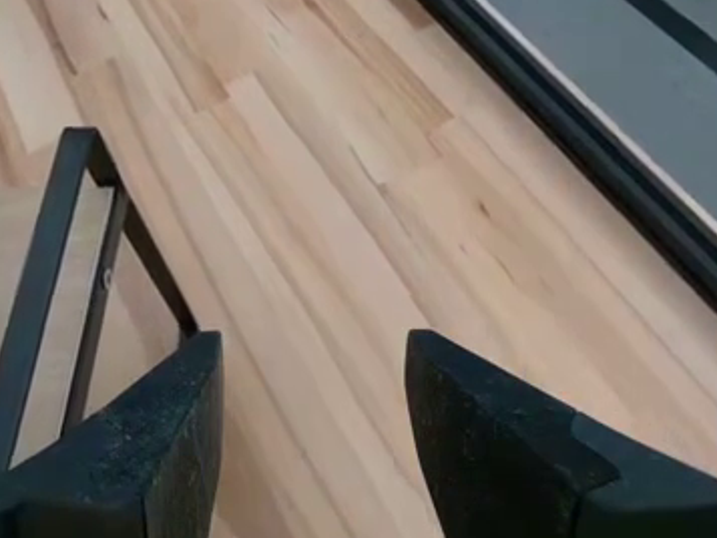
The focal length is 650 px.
- how much farther the spot at pixel <619, 53> is than the spot at pixel <79, 394>: 144.3 cm
- the spot at pixel <474, 1> vs the spot at pixel <23, 294> farther: the spot at pixel <474, 1>
- range offset the spot at pixel <177, 229> behind the spot at pixel <254, 434>: 5.2 cm
- distance from camera to the spot at pixel <266, 163>: 41.3 cm
